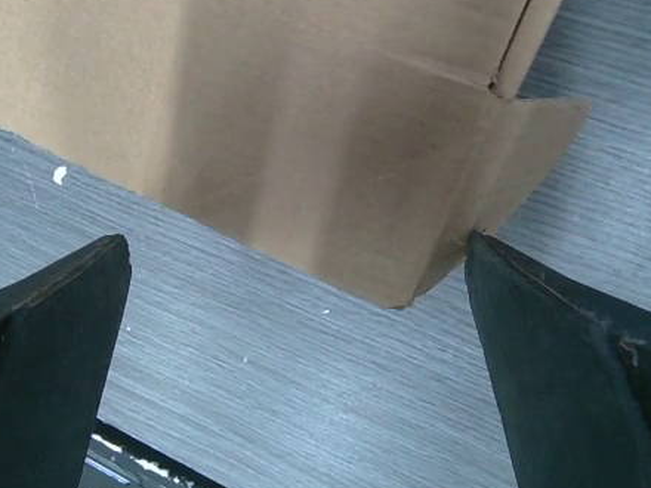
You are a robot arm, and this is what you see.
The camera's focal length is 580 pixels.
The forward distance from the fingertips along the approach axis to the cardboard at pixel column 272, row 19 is 2.2 cm.
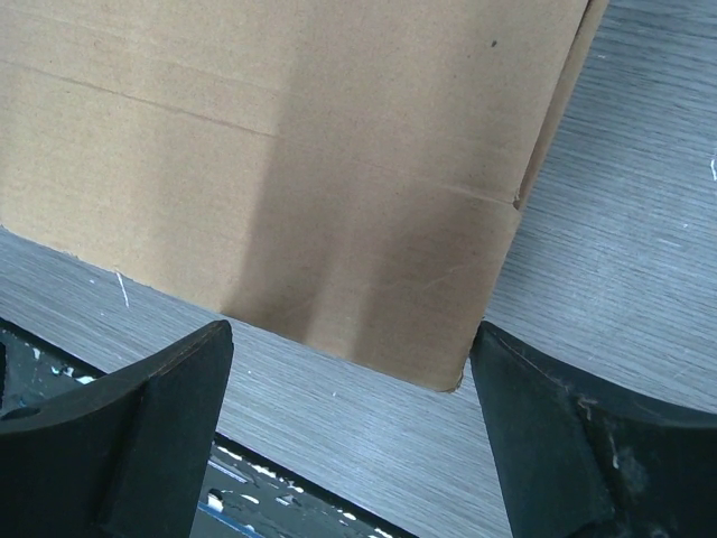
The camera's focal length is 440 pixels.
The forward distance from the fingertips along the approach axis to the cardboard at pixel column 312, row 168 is 2.3 cm.
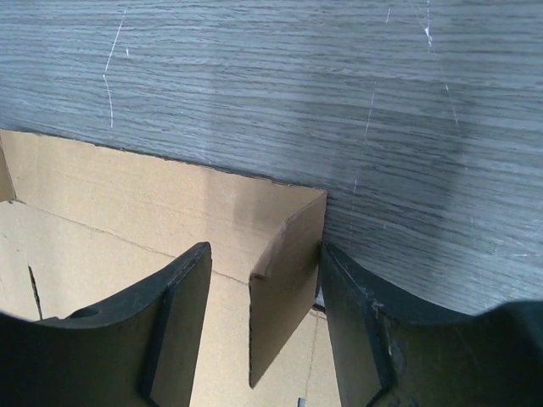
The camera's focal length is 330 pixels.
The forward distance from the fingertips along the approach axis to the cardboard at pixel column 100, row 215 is 5.7 cm.
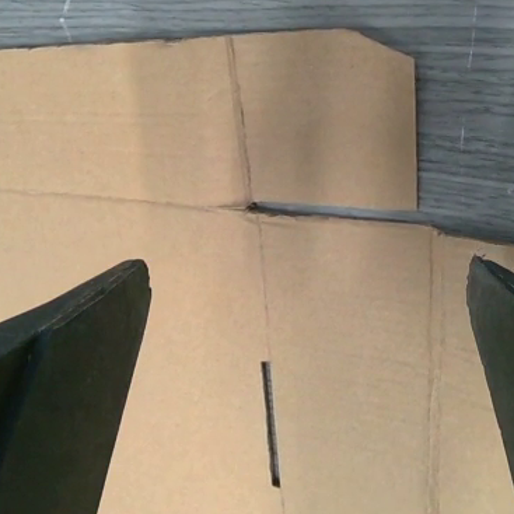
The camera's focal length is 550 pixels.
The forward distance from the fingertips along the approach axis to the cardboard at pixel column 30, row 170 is 7.8 cm.
